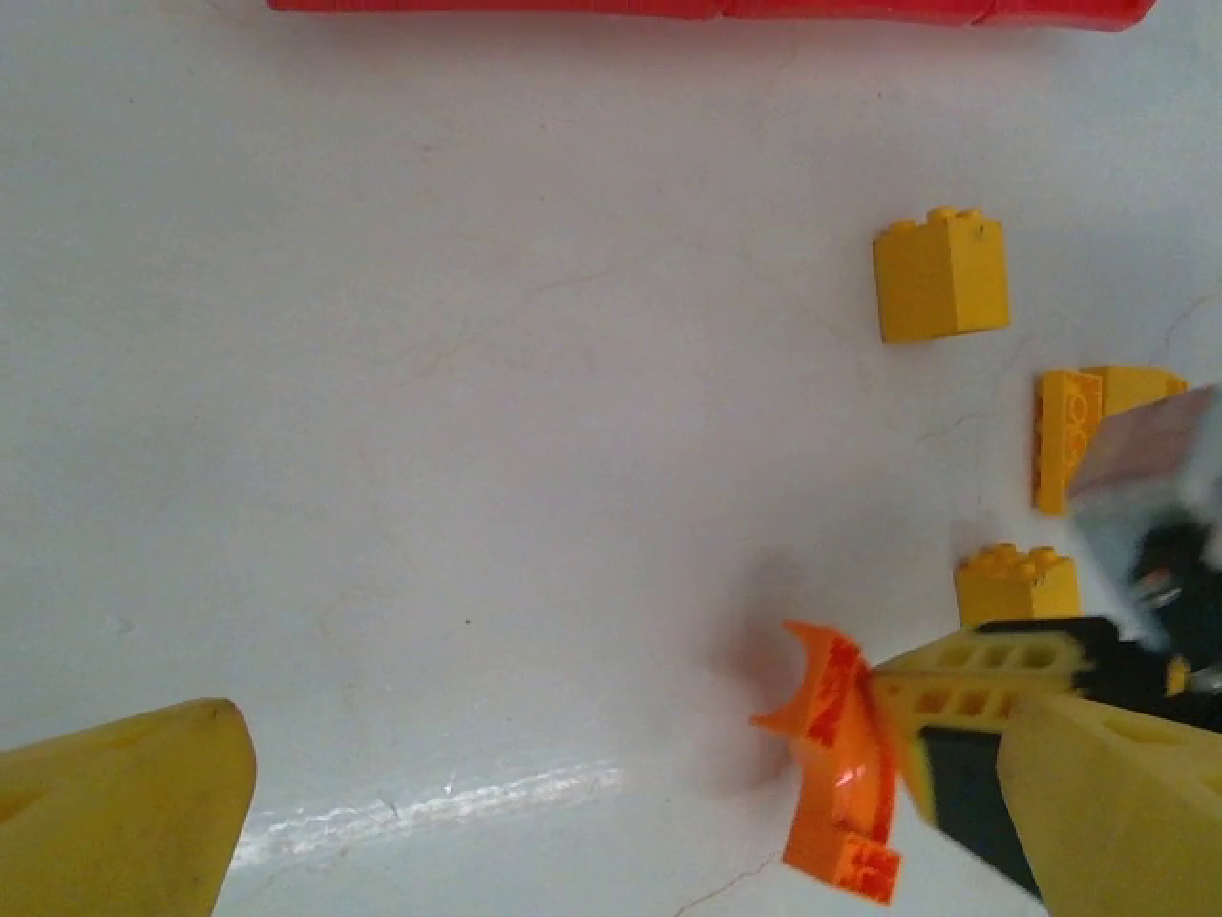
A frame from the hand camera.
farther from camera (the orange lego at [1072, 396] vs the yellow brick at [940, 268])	the orange lego
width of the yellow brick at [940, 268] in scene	4.3 cm
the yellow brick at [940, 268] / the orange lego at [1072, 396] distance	11.8 cm
